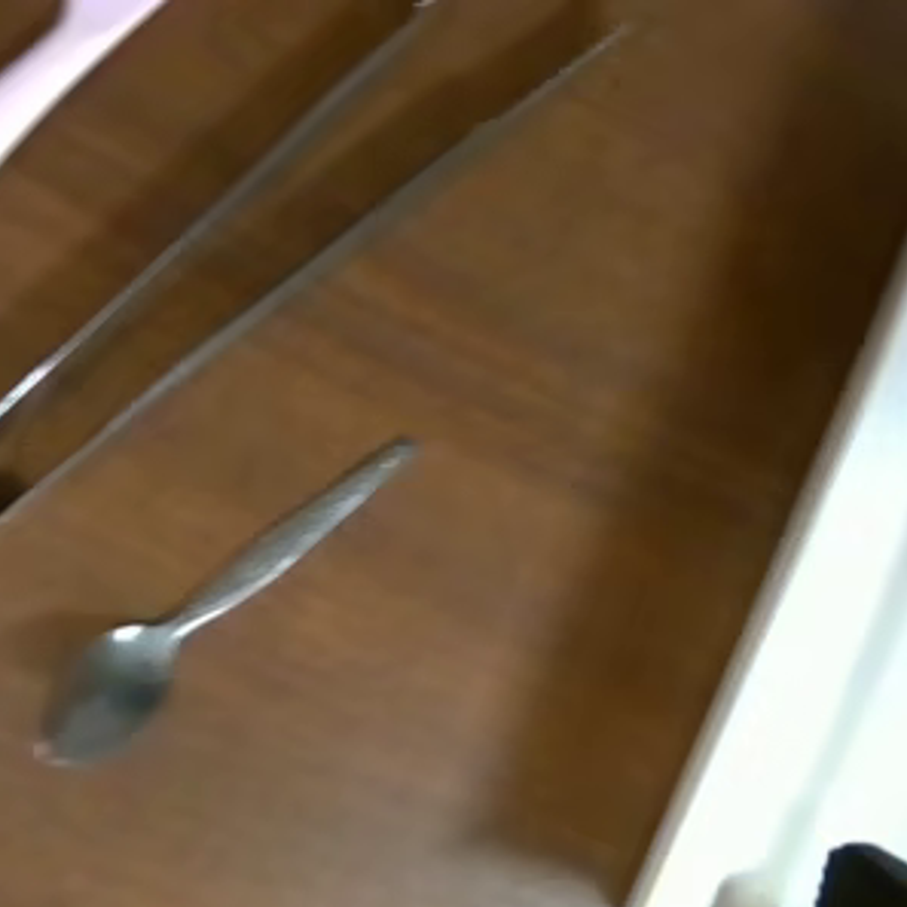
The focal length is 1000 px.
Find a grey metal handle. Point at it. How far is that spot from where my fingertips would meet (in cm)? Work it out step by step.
Where the fingertips would meet: pixel (369, 903), depth ≈ 9.5 cm
Grey metal handle: pixel (303, 529), depth ≈ 28.7 cm
Forward = object depth - fingertip depth = 28.7 - 9.5 = 19.2 cm
Right of the fingertips ≈ -2.1 cm
Down from the fingertips ≈ -4.0 cm
Total distance = √(forward² + right² + down²) = √(19.2² + (-2.1)² + (-4.0)²) = 19.7 cm
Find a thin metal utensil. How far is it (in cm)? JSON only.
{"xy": [487, 132], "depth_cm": 28.2}
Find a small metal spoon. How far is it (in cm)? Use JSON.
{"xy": [120, 682], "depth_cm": 28.3}
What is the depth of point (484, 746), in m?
0.307
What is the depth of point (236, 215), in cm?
27.2
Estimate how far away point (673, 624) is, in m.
0.314
